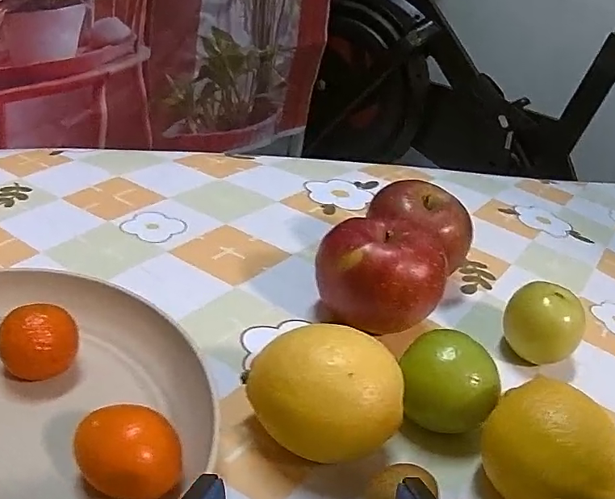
Prompt: By what amount is the surface at (364,159) deeper than the surface at (267,459)? Answer in centimetres.
Response: 128.2

Prompt: what is distance of the surface at (34,160) to the camera
Answer in centimetres.
Response: 46.6

Prompt: Does the surface at (163,423) lie farther from the camera than the surface at (18,82)? Yes or no?
Response: No

Prompt: What's the camera's distance to the surface at (135,167)? Answer in centimetres.
Response: 47.0

Prompt: What depth does the camera see the surface at (334,52) at? Answer in centimetres.
Response: 144.1

Prompt: How far off is the surface at (163,423) from the surface at (34,160)? Answer in centimetres.
Response: 34.7

